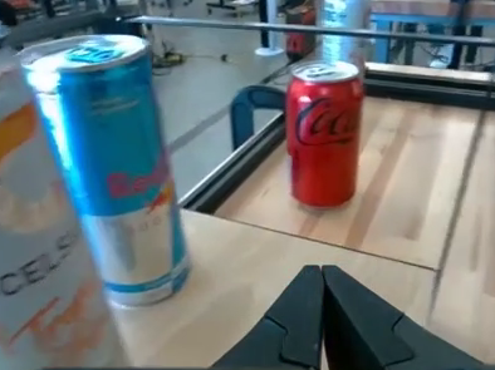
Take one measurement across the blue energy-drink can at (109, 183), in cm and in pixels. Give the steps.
Actual span: about 13.9 cm
Edge pixels: (81, 36), (132, 305)
Apparent span = sqrt((132 - 81)^2 + (305 - 36)^2) = 274 px
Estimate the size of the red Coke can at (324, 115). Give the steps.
Actual span: about 12.7 cm
Edge pixels: (324, 62), (324, 207)
Apparent span = 207 - 62 = 145 px
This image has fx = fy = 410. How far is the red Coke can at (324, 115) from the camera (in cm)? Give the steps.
Depth = focal length * actual span / apparent span = 410 * 12.7 / 145 = 35.9 cm
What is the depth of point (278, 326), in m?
0.070
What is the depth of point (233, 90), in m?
3.292
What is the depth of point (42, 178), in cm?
13.2
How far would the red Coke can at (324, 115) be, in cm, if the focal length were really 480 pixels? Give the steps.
Depth = focal length * actual span / apparent span = 480 * 12.7 / 145 = 42.0 cm
